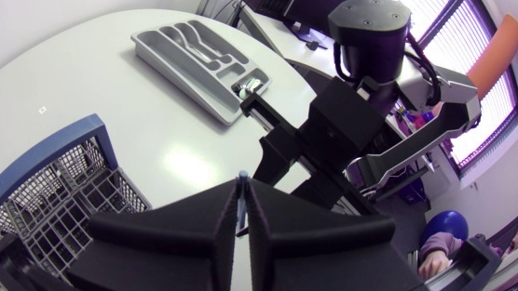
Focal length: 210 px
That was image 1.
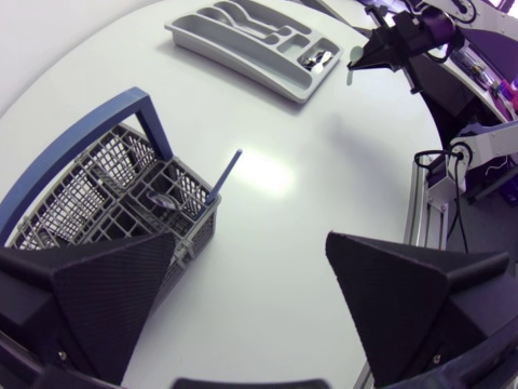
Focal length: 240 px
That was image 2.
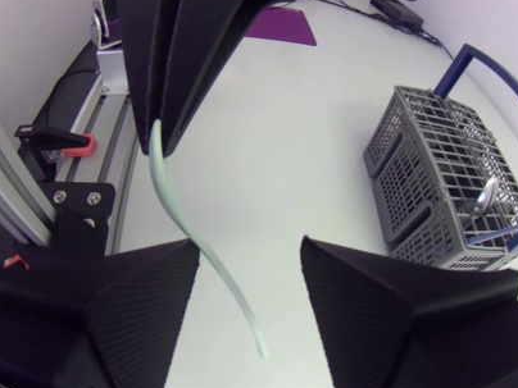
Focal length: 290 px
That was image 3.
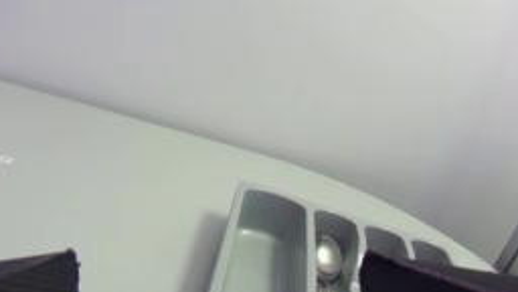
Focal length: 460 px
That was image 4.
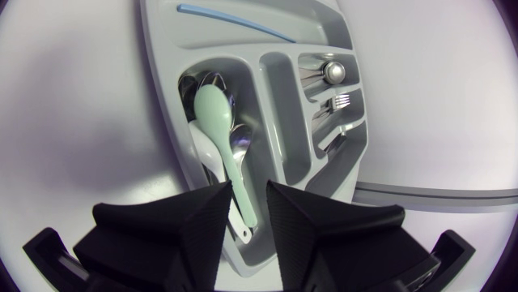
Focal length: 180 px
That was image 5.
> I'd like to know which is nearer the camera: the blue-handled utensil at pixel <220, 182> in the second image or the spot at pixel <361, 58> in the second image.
the blue-handled utensil at pixel <220, 182> in the second image
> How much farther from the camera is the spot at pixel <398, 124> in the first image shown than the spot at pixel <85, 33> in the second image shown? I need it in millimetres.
904 millimeters
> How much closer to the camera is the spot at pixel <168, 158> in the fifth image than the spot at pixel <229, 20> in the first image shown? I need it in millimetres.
1222 millimeters
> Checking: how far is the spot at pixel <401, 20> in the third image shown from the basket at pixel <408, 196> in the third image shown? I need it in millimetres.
~894 millimeters
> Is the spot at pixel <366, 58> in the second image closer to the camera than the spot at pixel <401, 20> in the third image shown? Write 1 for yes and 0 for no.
1
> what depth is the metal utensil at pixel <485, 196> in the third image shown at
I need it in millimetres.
~191 millimeters
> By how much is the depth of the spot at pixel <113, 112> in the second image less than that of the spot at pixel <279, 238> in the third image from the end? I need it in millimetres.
183 millimeters
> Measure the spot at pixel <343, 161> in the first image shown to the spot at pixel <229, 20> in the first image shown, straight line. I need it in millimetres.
~1541 millimeters
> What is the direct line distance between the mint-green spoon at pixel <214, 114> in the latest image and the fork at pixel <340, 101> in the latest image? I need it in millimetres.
~282 millimeters
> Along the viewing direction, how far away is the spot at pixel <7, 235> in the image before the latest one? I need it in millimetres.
~391 millimeters
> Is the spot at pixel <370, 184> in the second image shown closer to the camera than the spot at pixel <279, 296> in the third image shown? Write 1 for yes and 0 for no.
0
